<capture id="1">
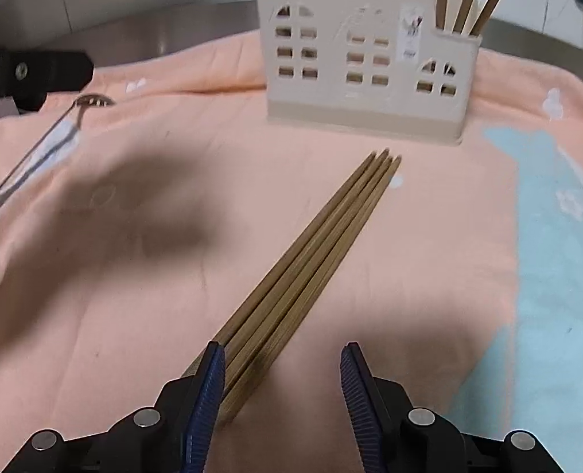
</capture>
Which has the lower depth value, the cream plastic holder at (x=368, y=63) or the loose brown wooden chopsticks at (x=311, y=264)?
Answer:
loose brown wooden chopsticks
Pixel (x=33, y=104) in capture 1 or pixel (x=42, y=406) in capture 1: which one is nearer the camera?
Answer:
pixel (x=42, y=406) in capture 1
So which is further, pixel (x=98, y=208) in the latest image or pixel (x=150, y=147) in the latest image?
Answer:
pixel (x=150, y=147) in the latest image
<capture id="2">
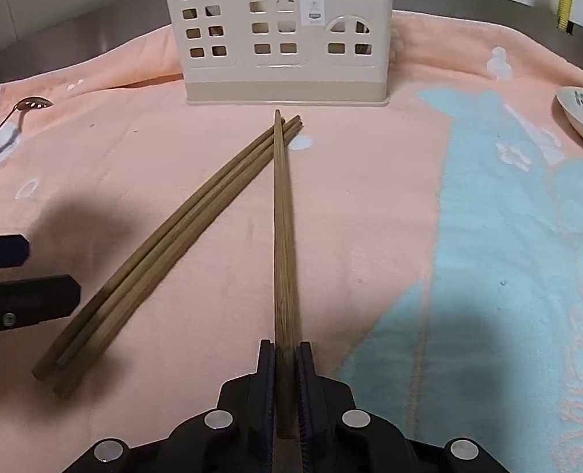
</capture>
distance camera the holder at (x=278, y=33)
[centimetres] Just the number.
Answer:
25.6
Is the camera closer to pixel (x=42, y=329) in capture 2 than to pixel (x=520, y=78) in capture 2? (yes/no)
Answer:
yes
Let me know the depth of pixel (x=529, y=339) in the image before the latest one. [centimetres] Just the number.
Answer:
15.7
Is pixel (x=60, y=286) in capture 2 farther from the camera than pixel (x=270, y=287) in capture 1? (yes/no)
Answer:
no
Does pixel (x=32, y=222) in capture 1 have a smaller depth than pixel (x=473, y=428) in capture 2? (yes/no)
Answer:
no
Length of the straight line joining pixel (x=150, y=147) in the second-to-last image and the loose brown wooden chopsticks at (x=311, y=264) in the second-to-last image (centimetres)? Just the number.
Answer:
20.7
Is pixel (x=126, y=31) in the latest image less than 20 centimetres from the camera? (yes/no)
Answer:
no
